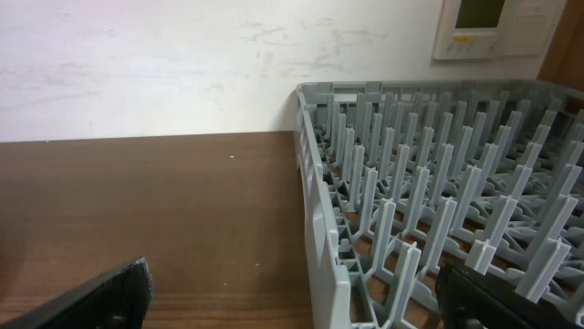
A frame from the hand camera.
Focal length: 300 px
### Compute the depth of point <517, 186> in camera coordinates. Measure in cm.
34.7cm

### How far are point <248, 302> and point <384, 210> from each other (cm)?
15.2cm

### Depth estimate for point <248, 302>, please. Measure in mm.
278mm

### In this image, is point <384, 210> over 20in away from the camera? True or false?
false

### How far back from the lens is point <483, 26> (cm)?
55.4cm

